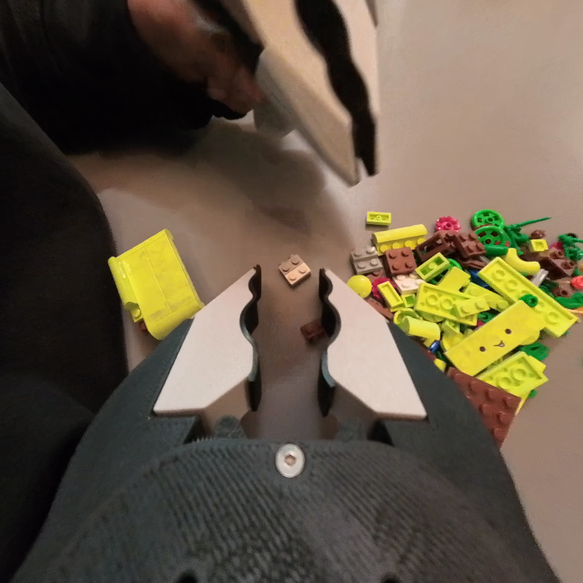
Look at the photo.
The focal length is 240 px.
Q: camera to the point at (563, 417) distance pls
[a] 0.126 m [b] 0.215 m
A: a
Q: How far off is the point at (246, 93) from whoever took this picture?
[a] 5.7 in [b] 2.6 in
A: a
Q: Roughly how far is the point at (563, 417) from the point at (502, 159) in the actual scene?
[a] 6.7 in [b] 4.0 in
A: a
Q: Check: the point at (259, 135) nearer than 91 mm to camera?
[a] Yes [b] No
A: b
